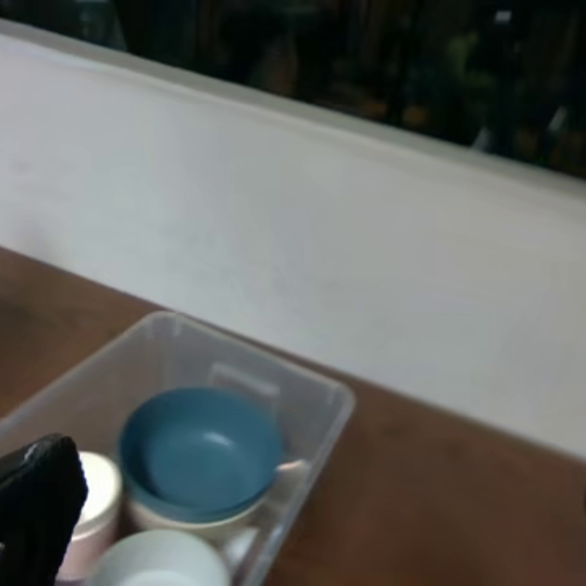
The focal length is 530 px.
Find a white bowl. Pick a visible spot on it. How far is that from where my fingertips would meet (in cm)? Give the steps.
Where the fingertips would meet: pixel (326, 484), depth ~ 9.5 cm
White bowl: pixel (160, 559), depth ~ 49.6 cm
Forward = object depth - fingertip depth = 49.6 - 9.5 = 40.1 cm
Right of the fingertips ~ -15.8 cm
Down from the fingertips ~ 21.9 cm
Total distance = sqrt(forward**2 + right**2 + down**2) = sqrt(40.1**2 + (-15.8)**2 + 21.9**2) = 48.3 cm
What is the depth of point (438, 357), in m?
0.798
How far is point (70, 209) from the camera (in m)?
0.874
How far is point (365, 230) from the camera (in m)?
0.741
